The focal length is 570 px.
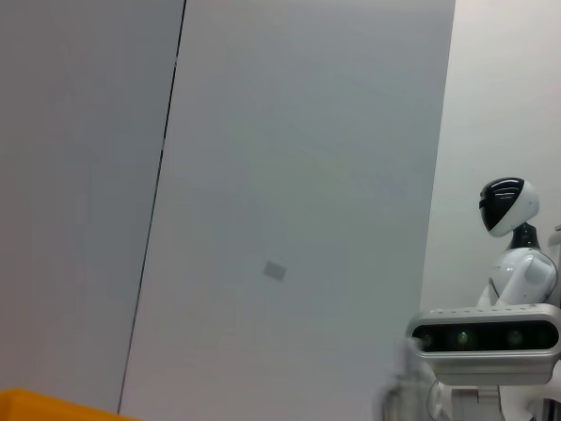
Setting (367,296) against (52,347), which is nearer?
(52,347)

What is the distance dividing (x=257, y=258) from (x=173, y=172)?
7.16 inches

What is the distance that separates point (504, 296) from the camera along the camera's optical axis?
1.864m

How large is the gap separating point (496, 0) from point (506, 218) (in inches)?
44.27

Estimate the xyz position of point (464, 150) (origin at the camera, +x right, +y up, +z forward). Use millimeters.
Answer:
(808, 265, 2532)

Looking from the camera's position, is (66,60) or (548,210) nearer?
(66,60)

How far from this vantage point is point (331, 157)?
2.673 ft

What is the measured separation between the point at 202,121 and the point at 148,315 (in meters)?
0.297

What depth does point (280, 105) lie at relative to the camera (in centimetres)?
83.6

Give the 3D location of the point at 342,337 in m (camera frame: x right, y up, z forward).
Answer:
(0.085, -0.175, 0.788)

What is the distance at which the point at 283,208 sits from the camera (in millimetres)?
821

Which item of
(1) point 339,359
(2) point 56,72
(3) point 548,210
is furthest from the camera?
(3) point 548,210

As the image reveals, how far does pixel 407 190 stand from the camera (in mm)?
791

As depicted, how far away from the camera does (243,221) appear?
2.725 ft

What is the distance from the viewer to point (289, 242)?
81.5cm

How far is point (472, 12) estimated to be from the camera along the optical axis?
2592 millimetres

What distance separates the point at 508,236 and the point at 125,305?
6.521ft

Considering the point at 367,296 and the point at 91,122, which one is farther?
the point at 367,296

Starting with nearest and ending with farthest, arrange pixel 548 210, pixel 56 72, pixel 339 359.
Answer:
1. pixel 56 72
2. pixel 339 359
3. pixel 548 210

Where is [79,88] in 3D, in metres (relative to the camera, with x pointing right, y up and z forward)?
(-0.226, 0.138, 0.651)

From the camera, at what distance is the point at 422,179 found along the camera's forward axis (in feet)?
2.591

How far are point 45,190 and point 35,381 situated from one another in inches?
8.37

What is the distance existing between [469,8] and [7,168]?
2.479m
